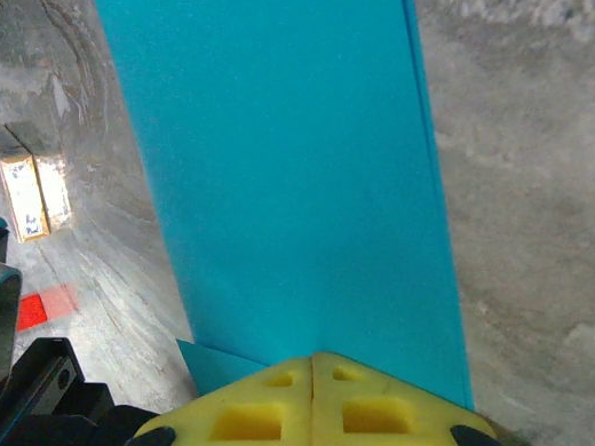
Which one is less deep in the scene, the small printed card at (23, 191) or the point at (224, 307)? The point at (224, 307).
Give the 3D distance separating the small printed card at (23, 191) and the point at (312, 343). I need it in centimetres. Around 26.6 cm.
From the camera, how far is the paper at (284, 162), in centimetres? Around 8.7 cm.
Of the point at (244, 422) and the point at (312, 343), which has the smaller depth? The point at (244, 422).
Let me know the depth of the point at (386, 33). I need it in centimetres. Around 6.0 cm.
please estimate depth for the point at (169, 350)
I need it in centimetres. Around 17.5 cm.
